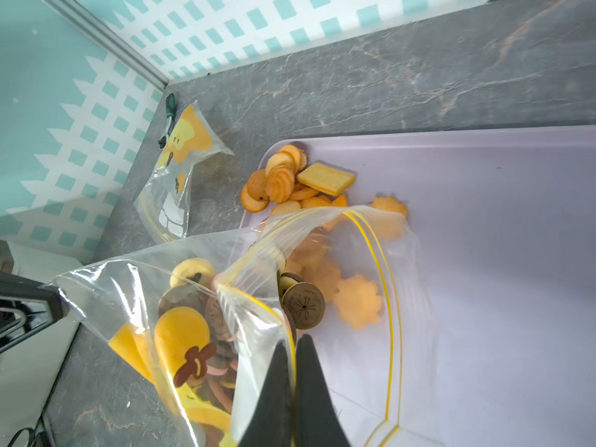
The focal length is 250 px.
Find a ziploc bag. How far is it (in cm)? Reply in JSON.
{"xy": [193, 143], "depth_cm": 38.0}
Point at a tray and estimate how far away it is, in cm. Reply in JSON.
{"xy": [531, 205], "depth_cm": 18.6}
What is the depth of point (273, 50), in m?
0.475
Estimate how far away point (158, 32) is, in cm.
54.4
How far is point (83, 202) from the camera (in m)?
0.627
